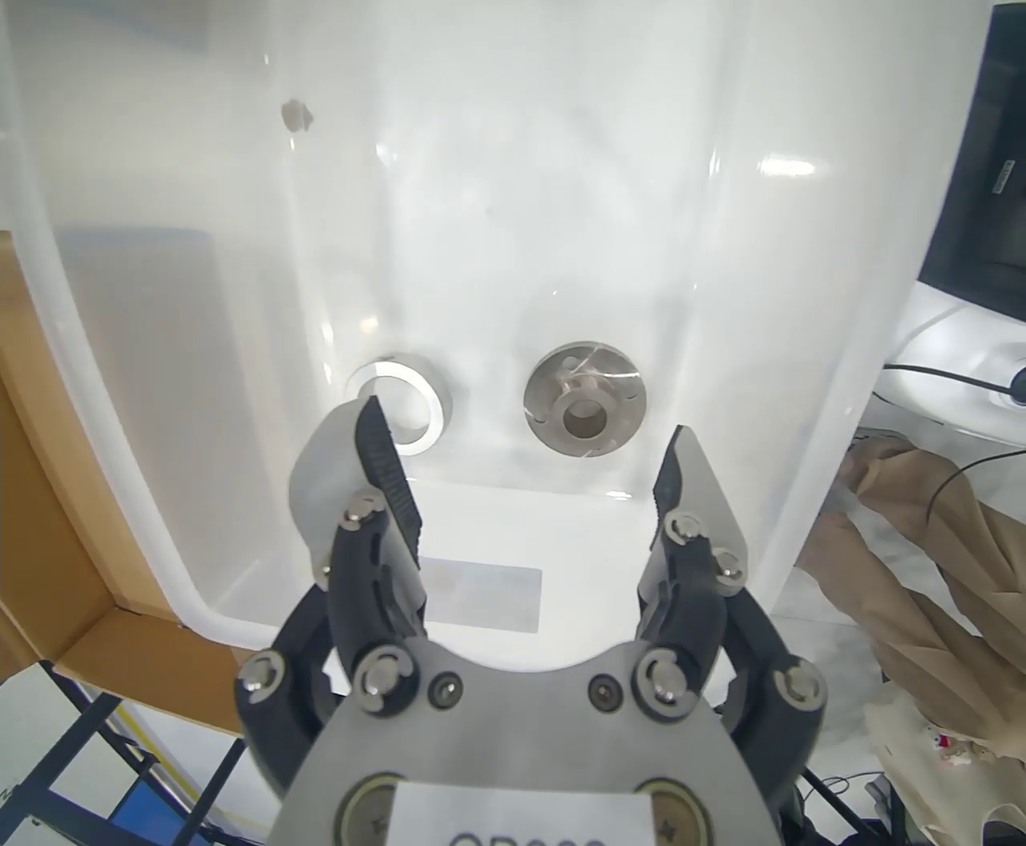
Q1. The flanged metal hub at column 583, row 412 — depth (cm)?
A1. The flanged metal hub at column 583, row 412 sits about 18.2 cm away.

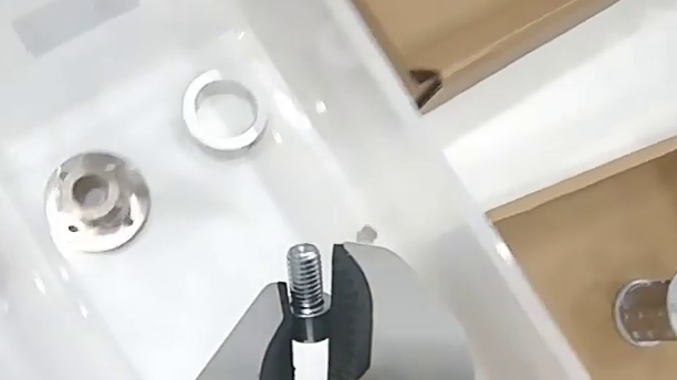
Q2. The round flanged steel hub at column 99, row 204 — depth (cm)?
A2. The round flanged steel hub at column 99, row 204 sits about 29.8 cm away.

